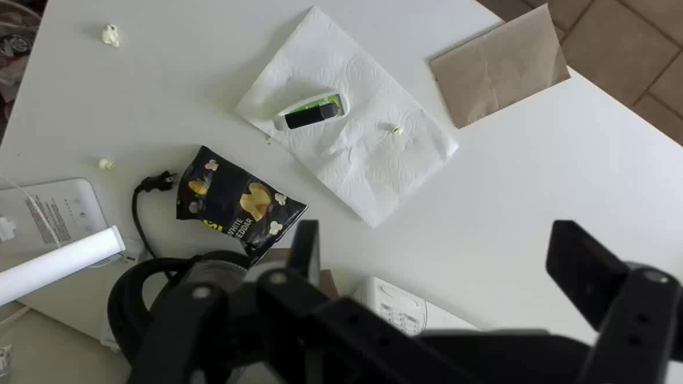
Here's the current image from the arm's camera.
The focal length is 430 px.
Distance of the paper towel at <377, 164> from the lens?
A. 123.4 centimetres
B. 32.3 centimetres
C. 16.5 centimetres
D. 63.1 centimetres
D. 63.1 centimetres
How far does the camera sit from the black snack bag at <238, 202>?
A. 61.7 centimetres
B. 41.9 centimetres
A. 61.7 centimetres
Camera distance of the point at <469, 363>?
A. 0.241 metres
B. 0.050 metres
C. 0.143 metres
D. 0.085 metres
D. 0.085 metres
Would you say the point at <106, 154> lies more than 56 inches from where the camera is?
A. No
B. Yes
A. No
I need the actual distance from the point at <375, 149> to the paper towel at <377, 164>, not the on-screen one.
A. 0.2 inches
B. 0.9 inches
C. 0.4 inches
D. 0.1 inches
B. 0.9 inches
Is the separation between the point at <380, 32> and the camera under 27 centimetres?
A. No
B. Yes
A. No
